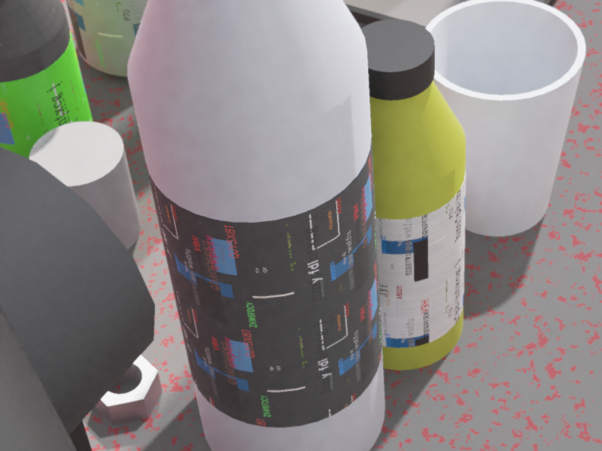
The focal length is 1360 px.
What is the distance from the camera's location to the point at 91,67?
730mm

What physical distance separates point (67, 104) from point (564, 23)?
23.0 centimetres

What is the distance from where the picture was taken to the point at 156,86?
40.9 centimetres

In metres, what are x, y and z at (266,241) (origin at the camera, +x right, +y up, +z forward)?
(-0.011, -0.005, 0.435)

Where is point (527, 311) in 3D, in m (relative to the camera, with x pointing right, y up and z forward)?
(0.098, -0.037, 0.589)

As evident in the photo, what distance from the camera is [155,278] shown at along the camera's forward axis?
61.9 cm

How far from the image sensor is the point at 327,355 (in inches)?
19.03

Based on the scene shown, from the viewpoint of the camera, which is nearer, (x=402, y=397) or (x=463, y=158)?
(x=463, y=158)

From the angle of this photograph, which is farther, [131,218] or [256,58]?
[131,218]

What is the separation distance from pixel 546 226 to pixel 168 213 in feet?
0.778

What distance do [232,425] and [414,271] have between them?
92 mm

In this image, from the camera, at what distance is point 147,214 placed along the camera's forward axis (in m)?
0.648

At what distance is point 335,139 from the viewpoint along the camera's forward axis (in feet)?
1.372

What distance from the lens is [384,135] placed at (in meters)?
0.489

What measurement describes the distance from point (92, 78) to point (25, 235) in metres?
0.415

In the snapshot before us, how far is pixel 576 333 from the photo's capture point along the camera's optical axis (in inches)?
22.78

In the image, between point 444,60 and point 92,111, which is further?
point 92,111

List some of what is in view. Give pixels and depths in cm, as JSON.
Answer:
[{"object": "cup", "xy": [509, 124], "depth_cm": 56.1}, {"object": "nut", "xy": [135, 399], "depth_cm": 55.4}]
